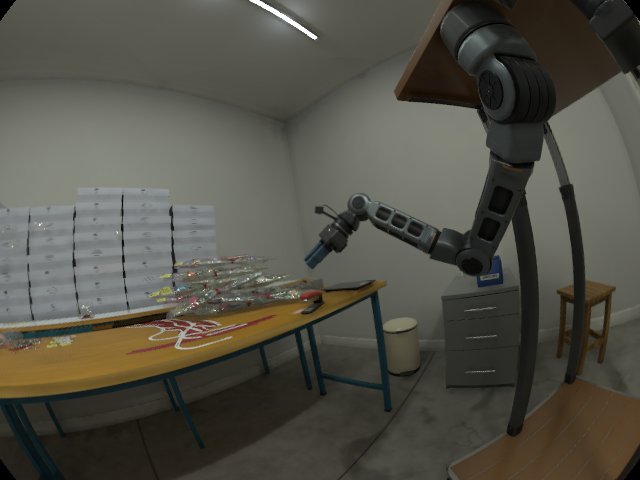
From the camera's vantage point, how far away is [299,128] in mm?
2444

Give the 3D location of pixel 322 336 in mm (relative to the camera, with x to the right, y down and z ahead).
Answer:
(27, 1030, 2350)

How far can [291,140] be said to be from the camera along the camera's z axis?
2.54m

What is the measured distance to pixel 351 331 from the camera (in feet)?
6.96

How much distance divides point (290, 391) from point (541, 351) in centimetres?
178.5

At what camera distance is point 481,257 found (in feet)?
1.50

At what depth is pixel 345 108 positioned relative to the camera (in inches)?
79.93

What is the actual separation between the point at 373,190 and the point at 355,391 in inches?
61.20

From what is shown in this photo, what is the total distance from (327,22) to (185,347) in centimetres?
206.9

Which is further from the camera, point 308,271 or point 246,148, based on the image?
point 308,271

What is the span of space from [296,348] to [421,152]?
6.792 feet

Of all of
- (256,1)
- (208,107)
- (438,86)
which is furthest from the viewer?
(208,107)

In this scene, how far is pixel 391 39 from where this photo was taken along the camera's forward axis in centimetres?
141.2

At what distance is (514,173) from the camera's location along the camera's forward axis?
0.969ft

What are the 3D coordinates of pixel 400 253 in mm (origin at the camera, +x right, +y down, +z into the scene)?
(641, 108, 1784)

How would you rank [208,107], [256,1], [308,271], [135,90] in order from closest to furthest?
[256,1] < [135,90] < [208,107] < [308,271]

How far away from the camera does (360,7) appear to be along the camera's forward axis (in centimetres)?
107.5

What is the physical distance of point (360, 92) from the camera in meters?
1.91

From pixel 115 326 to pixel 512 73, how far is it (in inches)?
52.28

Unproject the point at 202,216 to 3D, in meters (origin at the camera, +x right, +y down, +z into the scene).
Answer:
(-0.685, -0.137, 1.240)

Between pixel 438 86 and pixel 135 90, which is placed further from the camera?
pixel 135 90

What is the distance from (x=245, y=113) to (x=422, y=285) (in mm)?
2385

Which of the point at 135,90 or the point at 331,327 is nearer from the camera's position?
the point at 135,90
